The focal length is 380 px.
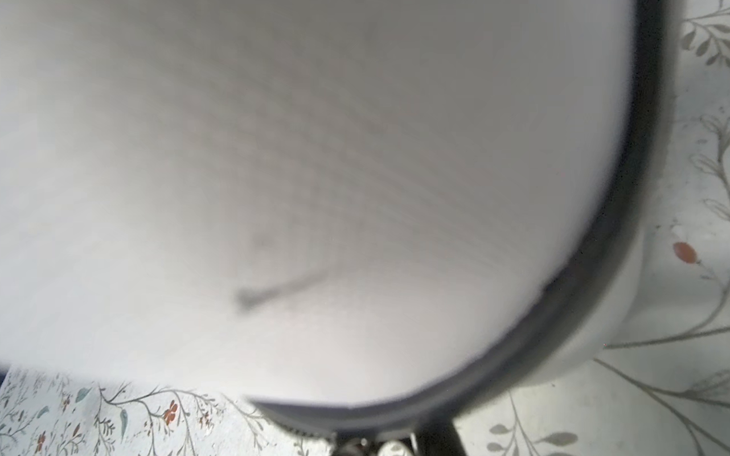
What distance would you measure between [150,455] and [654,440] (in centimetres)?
32.2

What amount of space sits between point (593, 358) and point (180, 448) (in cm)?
27.2

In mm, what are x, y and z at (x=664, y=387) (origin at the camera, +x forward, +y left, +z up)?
(123, -99, -49)

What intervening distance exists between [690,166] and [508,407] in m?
0.11

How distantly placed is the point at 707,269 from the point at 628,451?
6.3cm

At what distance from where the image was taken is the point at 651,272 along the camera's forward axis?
13.4cm

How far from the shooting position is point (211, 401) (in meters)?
0.28

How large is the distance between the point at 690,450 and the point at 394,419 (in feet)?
0.33

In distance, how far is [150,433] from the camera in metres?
0.32

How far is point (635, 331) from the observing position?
132 mm

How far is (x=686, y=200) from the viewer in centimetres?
13.3

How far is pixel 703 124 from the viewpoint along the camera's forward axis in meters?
0.14

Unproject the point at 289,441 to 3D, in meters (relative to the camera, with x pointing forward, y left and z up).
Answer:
(0.225, 0.040, -0.108)

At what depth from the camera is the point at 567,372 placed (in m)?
0.14

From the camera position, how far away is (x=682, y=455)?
11.6cm

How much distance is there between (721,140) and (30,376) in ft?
2.39

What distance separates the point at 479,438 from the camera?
158 mm

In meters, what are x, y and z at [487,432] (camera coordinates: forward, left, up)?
(0.156, -0.050, -0.076)
